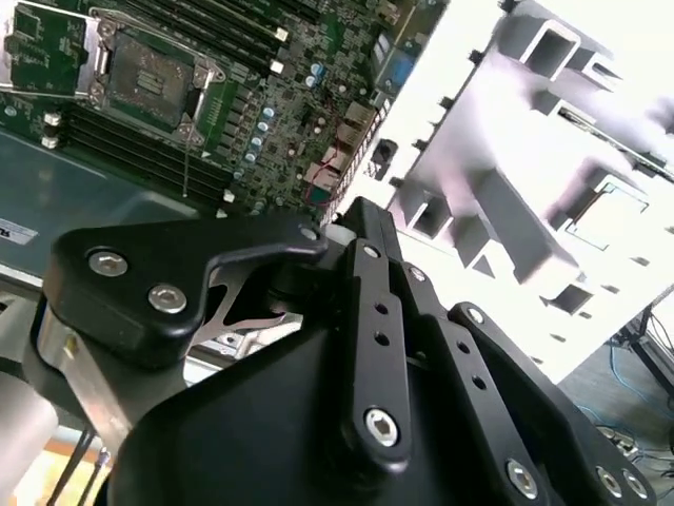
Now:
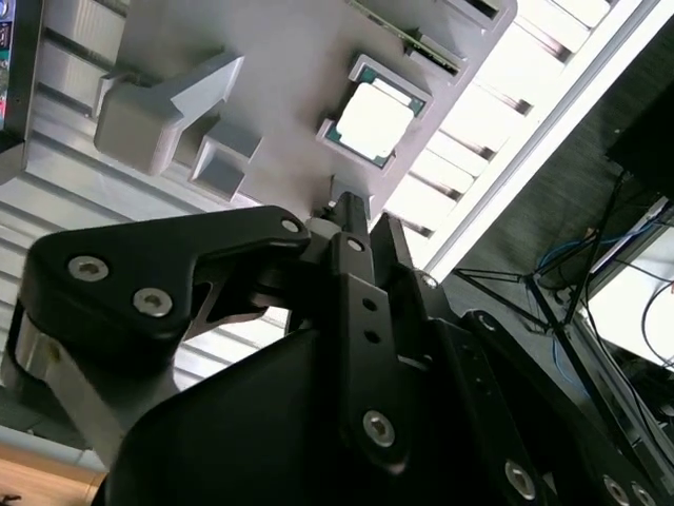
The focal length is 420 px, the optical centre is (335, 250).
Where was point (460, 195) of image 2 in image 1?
[650, 263]
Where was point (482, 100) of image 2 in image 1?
out of view
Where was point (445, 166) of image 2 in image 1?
[644, 243]
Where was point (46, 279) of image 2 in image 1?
on the gripper
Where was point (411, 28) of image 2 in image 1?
[644, 152]
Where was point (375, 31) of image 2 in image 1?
[613, 154]
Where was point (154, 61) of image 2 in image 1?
[437, 180]
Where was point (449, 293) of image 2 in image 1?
hidden
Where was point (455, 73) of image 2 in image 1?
out of view
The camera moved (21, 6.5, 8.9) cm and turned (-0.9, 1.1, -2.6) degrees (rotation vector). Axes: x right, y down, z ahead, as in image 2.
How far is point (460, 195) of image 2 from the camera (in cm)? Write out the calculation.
In image 1: (650, 263)
Lens distortion: small
Corrected for the turn = (650, 263) rotated by (0.9, -1.1, 2.6) degrees = (637, 270)
Shift in x = 637 - 460 = 177 px
Pixels from centre = 637 - 335 = 302 px
Depth = (focal length * move right - pixels from centre * move ahead) / shift = (420 * 21 - 302 * 8.9) / 177 = (8820 - 2687.8) / 177 = 6132.2 / 177 = 34.6 cm
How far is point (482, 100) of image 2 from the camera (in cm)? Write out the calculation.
In image 1: out of view, so can't triangulate
Estimated depth: about 29.4 cm
